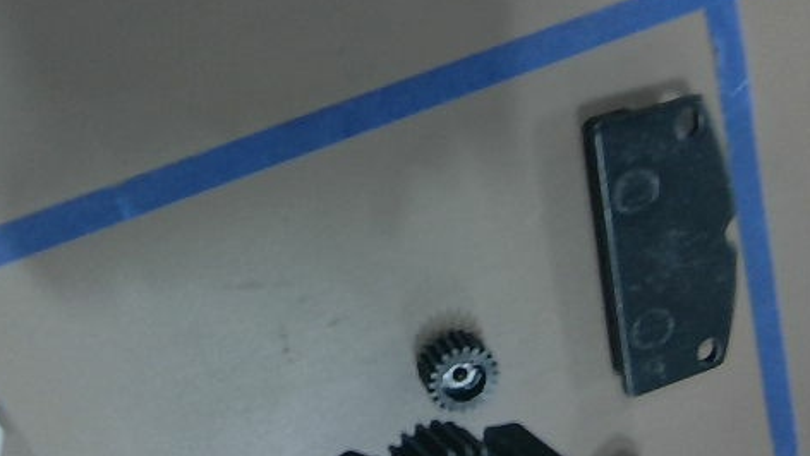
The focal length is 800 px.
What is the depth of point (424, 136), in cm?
21.2
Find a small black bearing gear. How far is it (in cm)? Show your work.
Position in the image: (457, 367)
Edge pixels: (441, 337), (476, 406)
Size in pixels = √((476 - 441)² + (406 - 337)²) = 77 px
Physical size ≈ 2.3 cm
Depth = focal length × physical size / size in pixels = 800 × 2.3 / 77 = 23.9 cm
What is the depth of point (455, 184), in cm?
21.8
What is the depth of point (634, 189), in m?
0.22
